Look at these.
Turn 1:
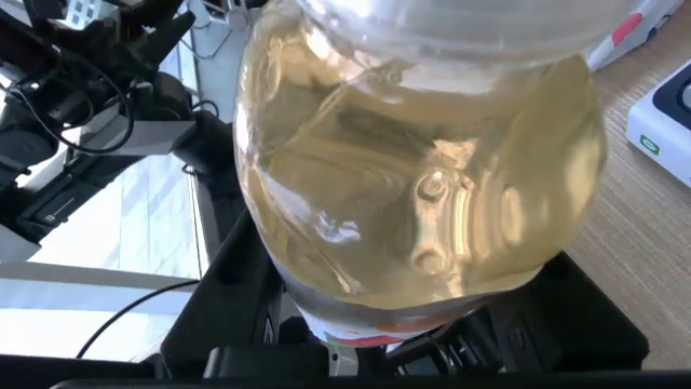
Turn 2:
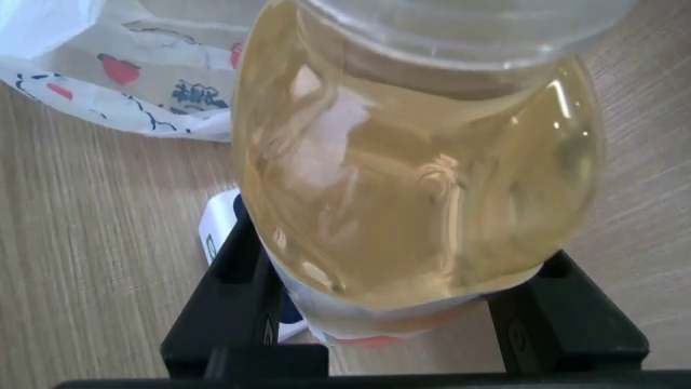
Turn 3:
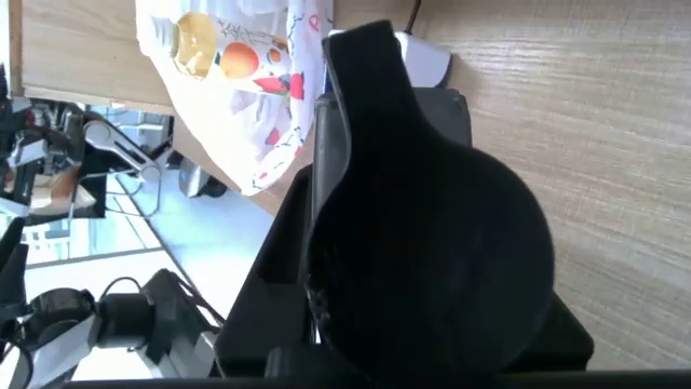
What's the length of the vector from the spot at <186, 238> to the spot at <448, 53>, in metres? about 2.415 m
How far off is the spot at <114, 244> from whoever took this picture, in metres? about 2.729 m
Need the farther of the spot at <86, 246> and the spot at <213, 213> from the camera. the spot at <86, 246>
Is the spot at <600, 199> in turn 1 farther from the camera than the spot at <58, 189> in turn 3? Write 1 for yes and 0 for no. 0
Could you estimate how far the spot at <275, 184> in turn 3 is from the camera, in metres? about 0.490 m
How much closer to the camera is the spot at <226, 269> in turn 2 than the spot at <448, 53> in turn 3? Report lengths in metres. 0.202 m
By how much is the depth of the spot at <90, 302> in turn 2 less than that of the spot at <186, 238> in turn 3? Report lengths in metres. 2.171 m
